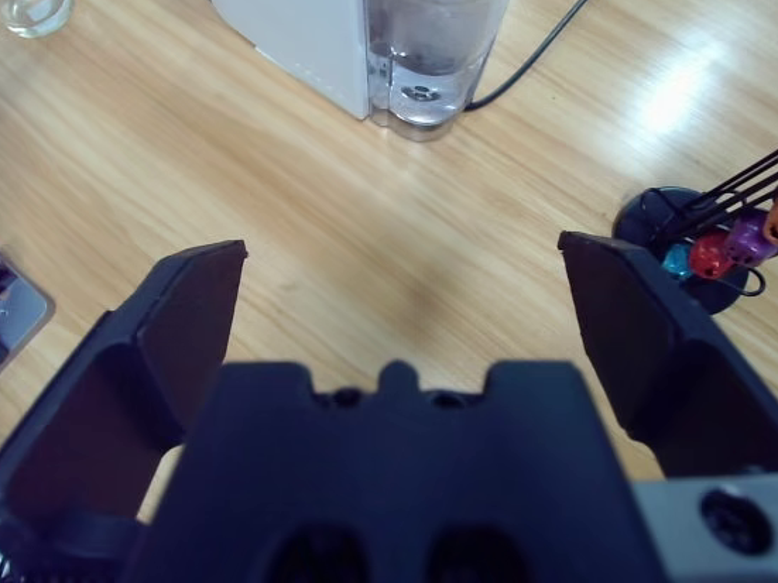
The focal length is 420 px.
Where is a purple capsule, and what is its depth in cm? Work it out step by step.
Location: (747, 247)
Edge pixels: (739, 214), (758, 265)
Apparent span = √((758 − 739)² + (265 − 214)²) = 54 px
Physical span ≈ 3.2 cm
Distance = focal length × physical span / apparent span = 420 × 3.2 / 54 = 24.9 cm
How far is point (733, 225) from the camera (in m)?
0.265
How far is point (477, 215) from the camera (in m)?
0.358
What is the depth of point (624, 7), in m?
0.422
